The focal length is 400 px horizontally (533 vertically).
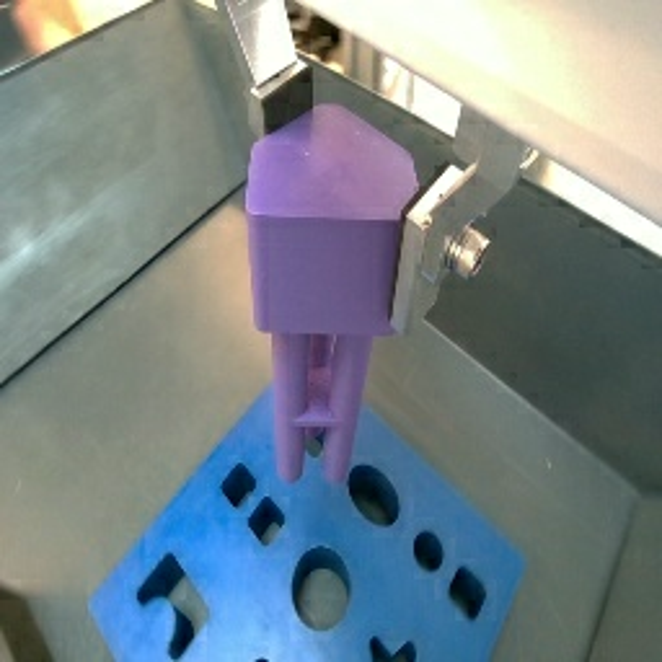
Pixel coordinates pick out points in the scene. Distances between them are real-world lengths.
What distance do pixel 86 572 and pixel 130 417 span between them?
0.372 ft

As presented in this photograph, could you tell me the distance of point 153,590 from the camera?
310mm

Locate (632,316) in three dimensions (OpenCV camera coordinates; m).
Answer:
(0.241, -0.008, 0.311)

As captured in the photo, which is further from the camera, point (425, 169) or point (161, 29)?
point (161, 29)

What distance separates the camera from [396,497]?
325 mm

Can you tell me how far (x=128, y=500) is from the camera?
37.3 cm

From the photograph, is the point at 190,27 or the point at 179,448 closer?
the point at 179,448

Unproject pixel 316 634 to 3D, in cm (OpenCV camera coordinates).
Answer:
(-0.5, 15.9, 27.8)

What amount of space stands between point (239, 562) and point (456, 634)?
0.524ft

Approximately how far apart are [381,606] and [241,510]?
11.8cm

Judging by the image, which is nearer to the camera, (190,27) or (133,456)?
(133,456)

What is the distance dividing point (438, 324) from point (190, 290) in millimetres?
297

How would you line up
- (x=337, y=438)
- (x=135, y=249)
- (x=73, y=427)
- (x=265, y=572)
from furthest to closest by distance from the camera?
1. (x=135, y=249)
2. (x=73, y=427)
3. (x=265, y=572)
4. (x=337, y=438)

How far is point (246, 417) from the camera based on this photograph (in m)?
0.357

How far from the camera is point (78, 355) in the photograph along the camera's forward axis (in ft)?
1.476

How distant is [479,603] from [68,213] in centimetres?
50.9

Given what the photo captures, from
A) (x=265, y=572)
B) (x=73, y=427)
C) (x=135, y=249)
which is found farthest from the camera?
(x=135, y=249)

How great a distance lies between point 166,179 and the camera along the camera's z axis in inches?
20.65

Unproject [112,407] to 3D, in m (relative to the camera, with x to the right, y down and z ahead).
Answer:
(-0.221, 0.060, 0.419)

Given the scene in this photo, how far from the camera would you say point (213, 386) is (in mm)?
430

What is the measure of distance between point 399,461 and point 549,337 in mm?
167

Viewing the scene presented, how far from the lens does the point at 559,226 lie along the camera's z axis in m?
0.322

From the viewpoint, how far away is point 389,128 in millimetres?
413
